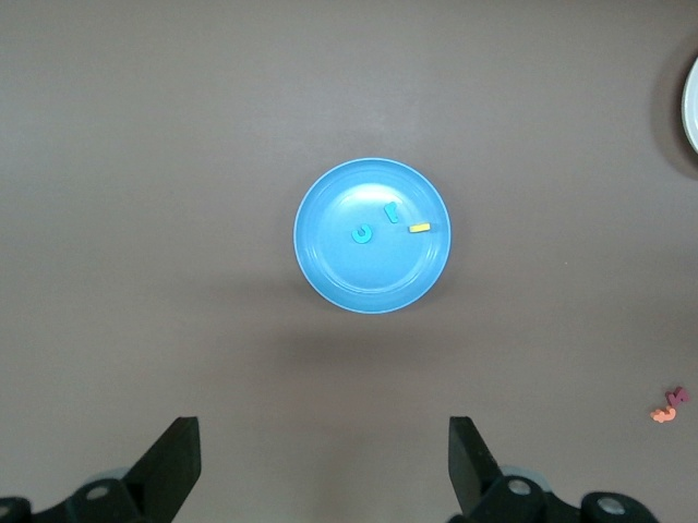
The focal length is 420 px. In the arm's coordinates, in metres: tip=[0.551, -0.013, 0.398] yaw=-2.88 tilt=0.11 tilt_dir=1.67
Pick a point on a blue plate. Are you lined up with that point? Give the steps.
Blue plate: pixel (366, 255)
Going straight down, the gripper lands at: (350, 253)
Gap right in the picture ~ 0.022 m
Gap up in the picture ~ -0.003 m
Picture right, in the arm's axes = (cos(yaw), sin(yaw)) = (cos(-2.88), sin(-2.88)) = (-0.966, -0.259)
Picture up, in the arm's axes = (-sin(yaw), cos(yaw)) = (0.259, -0.966)
Move = gap right * picture right + gap up * picture up = 0.022 * (-0.966, -0.259) + (-0.003) * (0.259, -0.966) = (-0.022, -0.003) m
Goal = tip + move = (0.551, -0.013) + (-0.022, -0.003) = (0.529, -0.016) m
Distance to move = sqrt((-0.022)**2 + (-0.003)**2) = 0.022 m
Lined up (within 0.02 m)? 0.022 >= 0.02, so no
